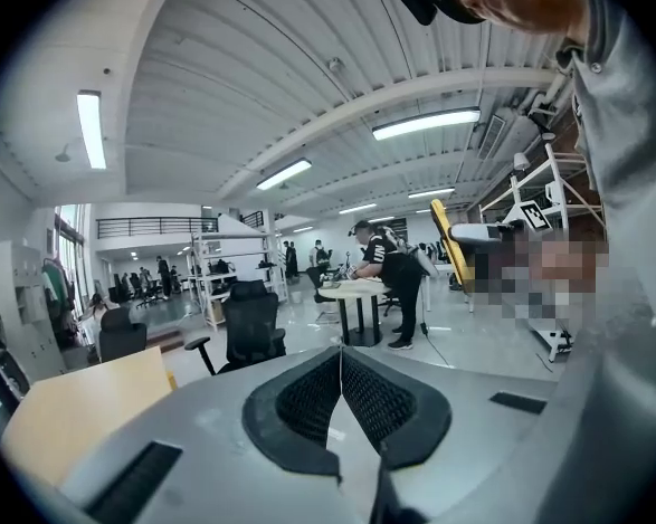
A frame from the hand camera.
Compare point x=457, y=179 with point x=397, y=325: which one is closer to the camera?
1) point x=457, y=179
2) point x=397, y=325
2
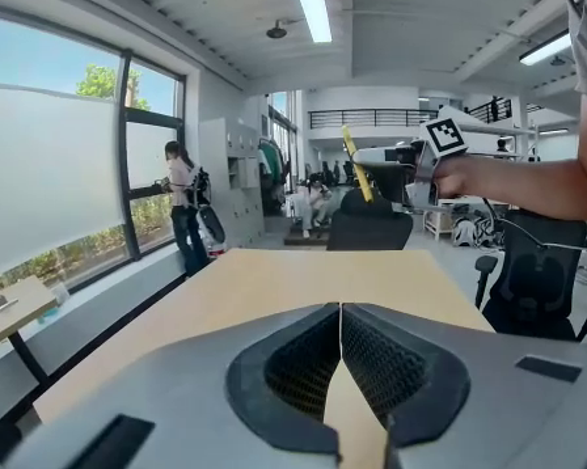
Compare point x=258, y=241 with point x=275, y=185: which one is closer to the camera?
1) point x=258, y=241
2) point x=275, y=185
1
